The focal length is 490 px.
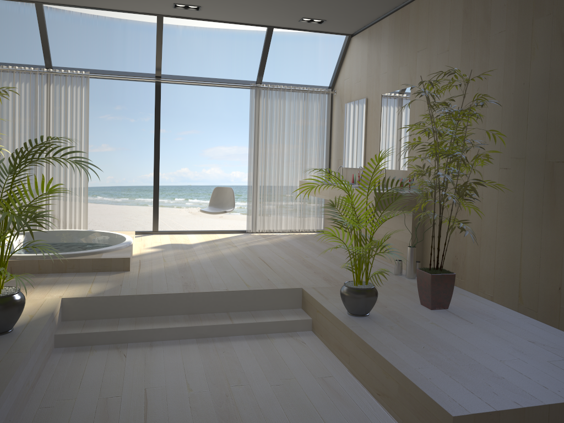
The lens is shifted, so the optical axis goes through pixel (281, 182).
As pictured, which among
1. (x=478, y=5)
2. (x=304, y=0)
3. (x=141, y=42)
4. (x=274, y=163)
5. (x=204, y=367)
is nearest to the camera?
(x=204, y=367)

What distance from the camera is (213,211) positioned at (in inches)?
243

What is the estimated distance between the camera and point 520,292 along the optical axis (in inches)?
138

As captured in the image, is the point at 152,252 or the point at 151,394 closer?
the point at 151,394

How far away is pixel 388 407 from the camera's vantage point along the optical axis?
2.56 m

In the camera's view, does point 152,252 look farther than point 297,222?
No

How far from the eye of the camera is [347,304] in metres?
3.28

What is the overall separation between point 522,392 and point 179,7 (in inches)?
197

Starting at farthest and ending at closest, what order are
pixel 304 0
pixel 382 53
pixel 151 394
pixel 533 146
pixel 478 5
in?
pixel 382 53
pixel 304 0
pixel 478 5
pixel 533 146
pixel 151 394

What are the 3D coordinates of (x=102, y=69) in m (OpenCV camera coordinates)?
(-5.79, -3.65, 15.75)

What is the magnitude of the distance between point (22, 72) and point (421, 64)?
4719 mm

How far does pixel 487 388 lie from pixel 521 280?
1446mm

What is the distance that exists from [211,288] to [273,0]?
312cm

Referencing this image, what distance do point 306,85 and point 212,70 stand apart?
1035cm

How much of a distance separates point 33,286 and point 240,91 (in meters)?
13.7

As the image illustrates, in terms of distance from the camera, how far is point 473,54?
4053 mm

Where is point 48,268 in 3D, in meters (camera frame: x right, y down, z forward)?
(-2.04, 0.75, 4.25)

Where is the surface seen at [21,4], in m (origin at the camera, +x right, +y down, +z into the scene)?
(-7.69, -5.25, 14.37)

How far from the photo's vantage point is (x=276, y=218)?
22.7 ft

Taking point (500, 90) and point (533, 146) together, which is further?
point (500, 90)

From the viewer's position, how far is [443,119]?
4457 millimetres

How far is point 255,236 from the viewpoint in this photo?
6.72 metres

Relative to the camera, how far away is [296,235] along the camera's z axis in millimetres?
6878
